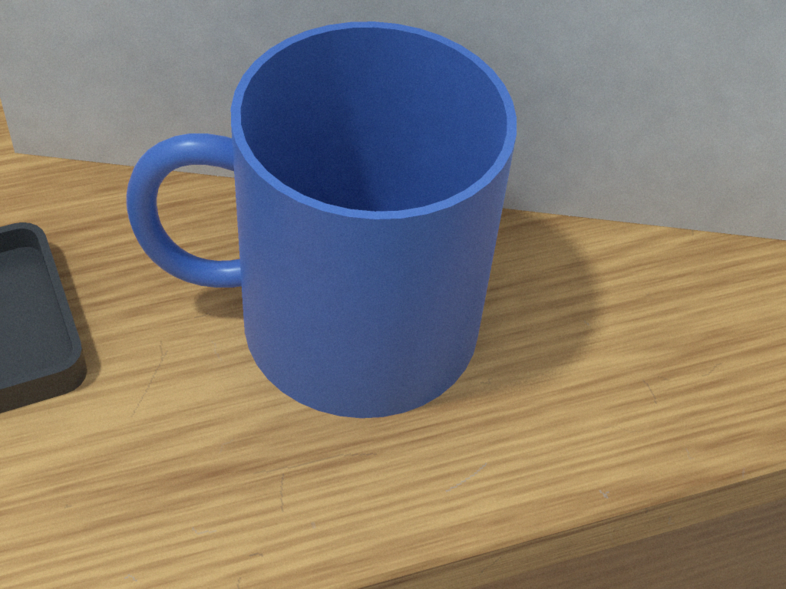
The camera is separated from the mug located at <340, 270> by 35.9 cm.
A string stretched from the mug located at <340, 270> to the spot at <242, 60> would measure 12.1 cm.
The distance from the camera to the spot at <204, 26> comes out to 43.1 cm.
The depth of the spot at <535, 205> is 48.6 cm.
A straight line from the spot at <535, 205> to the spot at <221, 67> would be 13.7 cm long.
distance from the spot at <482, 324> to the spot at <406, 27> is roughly 11.8 cm
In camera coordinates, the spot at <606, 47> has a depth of 42.0 cm.
